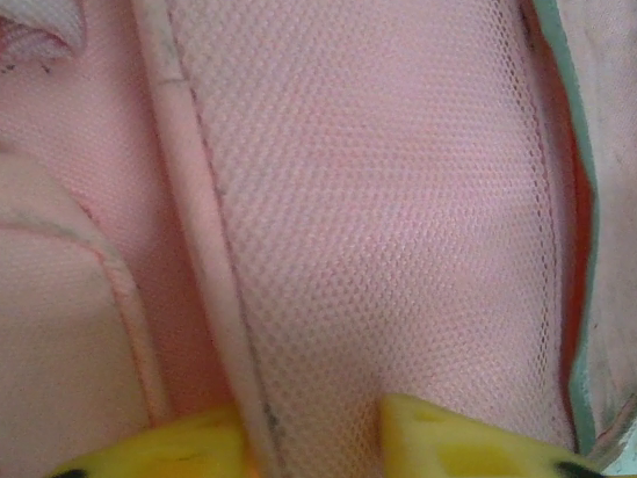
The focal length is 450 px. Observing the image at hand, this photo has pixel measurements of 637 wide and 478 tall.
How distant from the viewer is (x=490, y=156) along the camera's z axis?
117 millimetres

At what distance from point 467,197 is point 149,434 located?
3.39 inches

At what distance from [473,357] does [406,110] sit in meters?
0.06

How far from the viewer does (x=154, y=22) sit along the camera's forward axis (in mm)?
75

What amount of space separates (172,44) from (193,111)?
0.45 inches

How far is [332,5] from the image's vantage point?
0.306 feet

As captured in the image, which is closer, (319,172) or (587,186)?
(319,172)

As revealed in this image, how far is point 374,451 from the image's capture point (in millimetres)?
86

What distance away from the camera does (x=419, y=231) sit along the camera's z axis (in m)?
0.10

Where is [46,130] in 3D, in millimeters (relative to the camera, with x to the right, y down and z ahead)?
(-57, -23, 94)

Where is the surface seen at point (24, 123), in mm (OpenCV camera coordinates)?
(-61, -24, 93)

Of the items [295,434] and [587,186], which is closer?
[295,434]

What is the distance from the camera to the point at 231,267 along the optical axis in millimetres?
77

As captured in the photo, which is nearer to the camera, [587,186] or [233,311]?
[233,311]

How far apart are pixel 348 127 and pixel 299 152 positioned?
14 millimetres

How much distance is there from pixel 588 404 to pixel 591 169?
69mm

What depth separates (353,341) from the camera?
0.09m

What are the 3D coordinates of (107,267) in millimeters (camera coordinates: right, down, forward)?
(-43, 6, 92)

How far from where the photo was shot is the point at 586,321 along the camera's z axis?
0.13 meters

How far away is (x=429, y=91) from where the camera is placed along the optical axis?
4.27 inches

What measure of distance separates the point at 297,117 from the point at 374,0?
0.04 m
